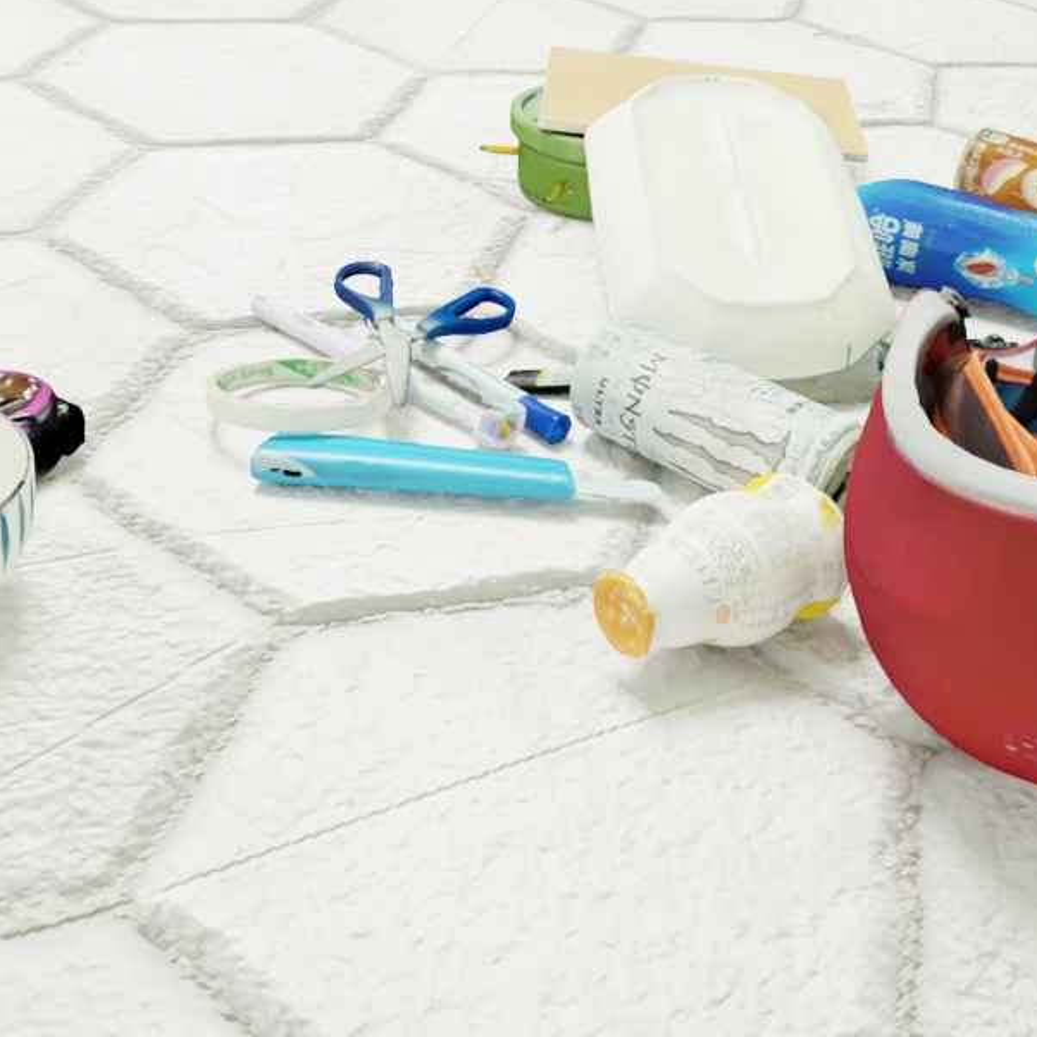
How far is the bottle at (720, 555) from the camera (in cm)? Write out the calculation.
Opposite edges: (600, 628), (842, 516)
Actual size ≈ 10.9 cm
Size in pixels = sqrt((842 - 600)^2 + (628 - 516)^2) = 267 px
Focal length ≈ 1580 px
Depth = focal length * actual size / size in pixels = 1580 * 10.9 / 267 = 64.5 cm
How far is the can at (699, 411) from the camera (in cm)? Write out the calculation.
Opposite edges: (573, 366), (845, 479)
Actual size ≈ 13.9 cm
Size in pixels = sqrt((845 - 573)^2 + (479 - 366)^2) = 295 px
Depth = focal length * actual size / size in pixels = 1580 * 13.9 / 295 = 74.4 cm
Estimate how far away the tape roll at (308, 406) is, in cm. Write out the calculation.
Opposite edges: (205, 395), (390, 395)
Actual size ≈ 8.8 cm
Size in pixels = 390 - 205 = 185 px
Depth = focal length * actual size / size in pixels = 1580 * 8.8 / 185 = 75.2 cm
